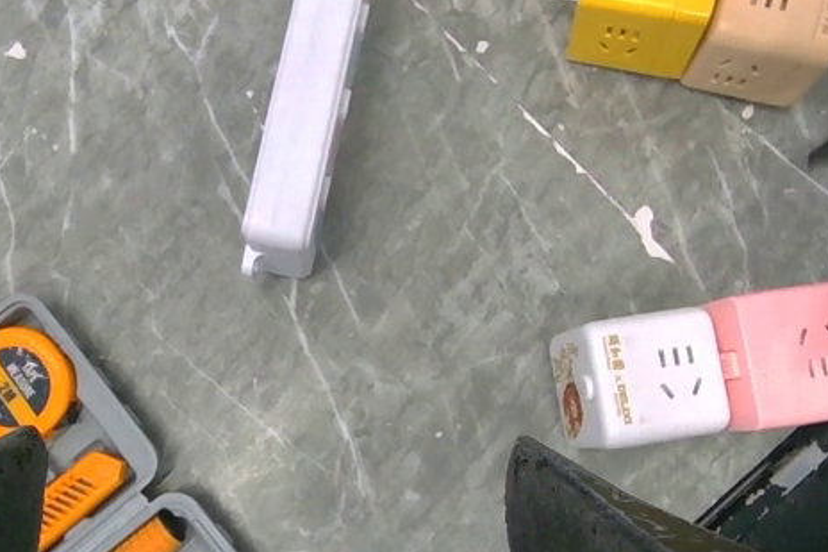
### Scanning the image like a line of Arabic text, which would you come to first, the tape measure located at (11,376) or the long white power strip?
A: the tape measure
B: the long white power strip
B: the long white power strip

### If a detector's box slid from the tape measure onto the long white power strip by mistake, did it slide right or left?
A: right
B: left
A: right

